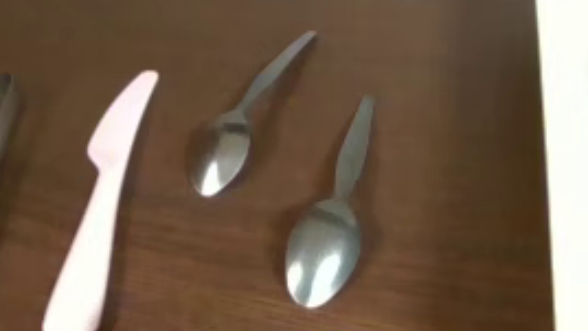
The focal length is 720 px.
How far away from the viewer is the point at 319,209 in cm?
28.7

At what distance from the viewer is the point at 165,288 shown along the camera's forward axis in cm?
28.1

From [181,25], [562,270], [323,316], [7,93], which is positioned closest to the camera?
[562,270]

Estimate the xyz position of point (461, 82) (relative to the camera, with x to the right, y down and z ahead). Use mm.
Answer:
(85, -43, 370)

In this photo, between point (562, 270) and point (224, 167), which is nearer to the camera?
point (562, 270)

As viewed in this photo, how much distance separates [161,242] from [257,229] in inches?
1.61

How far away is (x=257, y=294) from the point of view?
0.278 meters

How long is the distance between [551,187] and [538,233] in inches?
2.43

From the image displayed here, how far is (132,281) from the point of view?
11.17 inches

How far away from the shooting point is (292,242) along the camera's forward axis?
0.278 m

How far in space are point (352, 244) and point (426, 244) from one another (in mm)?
34

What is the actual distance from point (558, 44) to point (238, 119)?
0.145 meters

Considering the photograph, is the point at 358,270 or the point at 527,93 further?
the point at 527,93

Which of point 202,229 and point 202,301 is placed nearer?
point 202,301

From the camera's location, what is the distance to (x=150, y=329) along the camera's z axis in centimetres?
26.7

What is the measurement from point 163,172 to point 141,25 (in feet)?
0.436

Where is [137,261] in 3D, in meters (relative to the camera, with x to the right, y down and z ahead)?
(-0.065, 0.040, 0.291)

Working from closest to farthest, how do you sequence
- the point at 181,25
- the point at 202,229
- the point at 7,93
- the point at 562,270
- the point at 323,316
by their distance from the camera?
1. the point at 562,270
2. the point at 323,316
3. the point at 202,229
4. the point at 7,93
5. the point at 181,25

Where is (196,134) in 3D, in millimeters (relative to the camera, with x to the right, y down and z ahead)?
(-48, -15, 348)

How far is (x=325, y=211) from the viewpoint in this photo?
28.6cm

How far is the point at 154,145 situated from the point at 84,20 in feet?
0.433

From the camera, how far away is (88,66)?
39.4cm

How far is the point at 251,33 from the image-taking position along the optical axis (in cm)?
41.1
